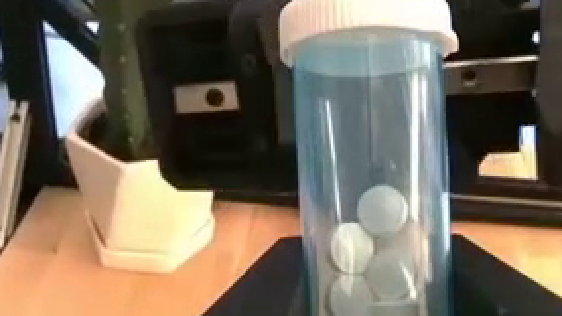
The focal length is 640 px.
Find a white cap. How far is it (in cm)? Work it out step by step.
Position in the image: (357, 4)
Opposite edges: (278, 26), (449, 14)
Size in pixels = sqrt((449 - 278)^2 + (26 - 14)^2) = 171 px
Physical size: about 2.6 cm
Depth = focal length * physical size / size in pixels = 640 * 2.6 / 171 = 9.7 cm
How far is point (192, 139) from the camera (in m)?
0.197
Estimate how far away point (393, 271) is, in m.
0.090
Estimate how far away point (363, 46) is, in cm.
9.3
